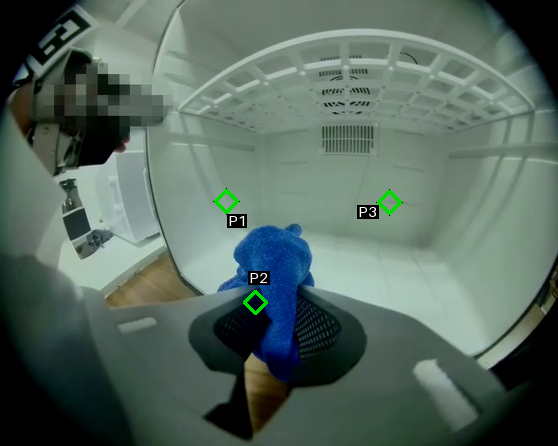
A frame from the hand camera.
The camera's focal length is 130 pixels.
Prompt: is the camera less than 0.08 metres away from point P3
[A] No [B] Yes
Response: A

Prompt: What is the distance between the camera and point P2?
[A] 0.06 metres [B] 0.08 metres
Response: B

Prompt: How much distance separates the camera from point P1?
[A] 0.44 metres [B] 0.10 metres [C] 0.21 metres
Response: C

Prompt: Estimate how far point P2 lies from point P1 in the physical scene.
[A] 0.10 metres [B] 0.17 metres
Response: B

